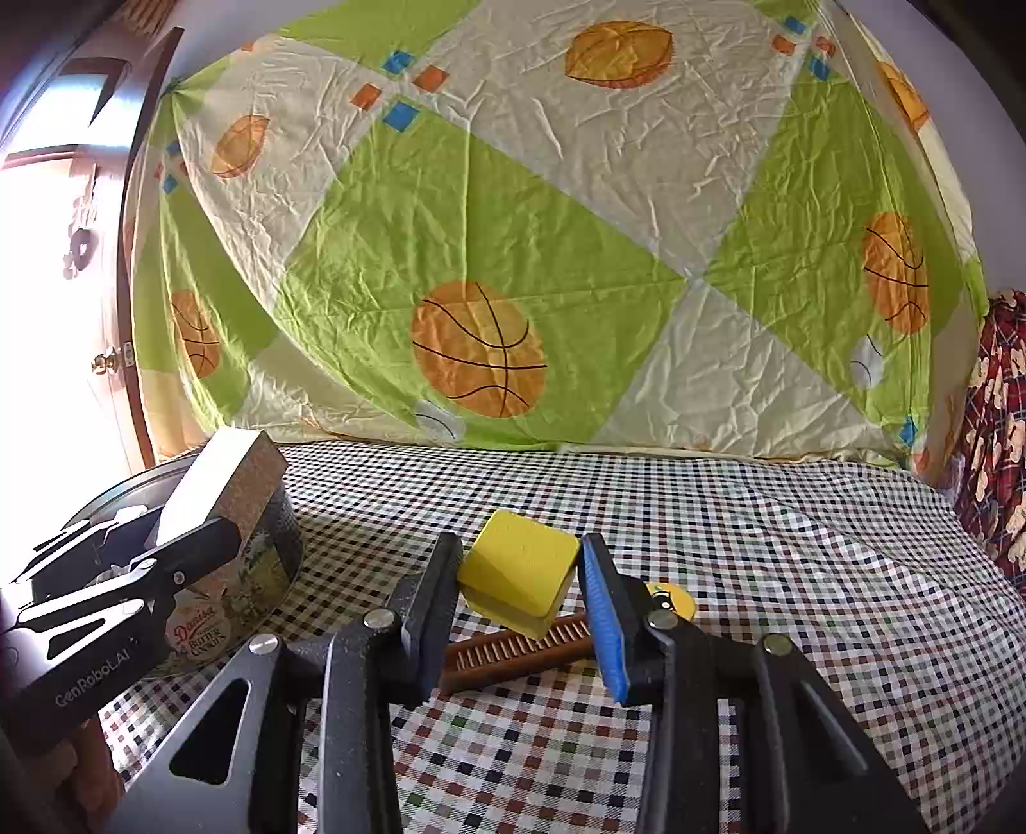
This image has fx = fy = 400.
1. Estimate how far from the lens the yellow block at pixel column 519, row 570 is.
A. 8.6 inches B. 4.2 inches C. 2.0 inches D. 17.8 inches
B.
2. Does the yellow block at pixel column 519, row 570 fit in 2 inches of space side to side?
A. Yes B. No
A.
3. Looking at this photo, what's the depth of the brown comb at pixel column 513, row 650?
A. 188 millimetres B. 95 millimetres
A.
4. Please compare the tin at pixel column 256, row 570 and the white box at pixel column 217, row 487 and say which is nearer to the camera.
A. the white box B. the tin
A.
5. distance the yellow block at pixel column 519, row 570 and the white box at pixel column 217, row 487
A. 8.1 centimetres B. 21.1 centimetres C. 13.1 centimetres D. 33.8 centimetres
C.
